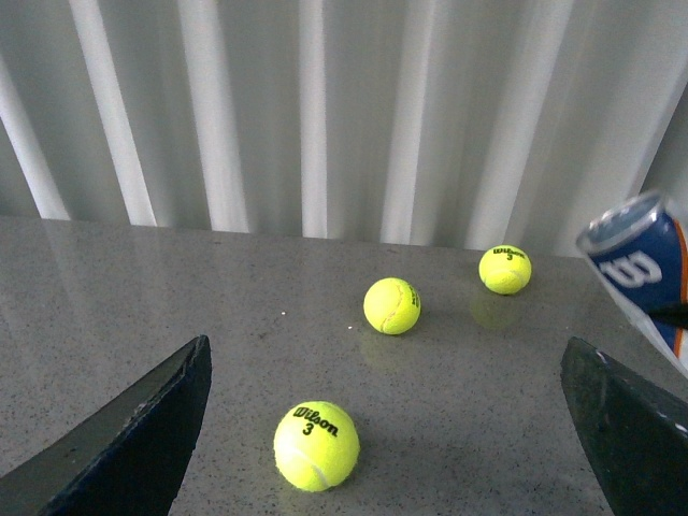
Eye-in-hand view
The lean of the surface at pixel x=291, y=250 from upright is 90°.
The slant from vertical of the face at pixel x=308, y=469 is 19°.
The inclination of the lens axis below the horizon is 30°.
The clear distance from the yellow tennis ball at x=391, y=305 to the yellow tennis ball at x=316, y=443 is 15.5cm.
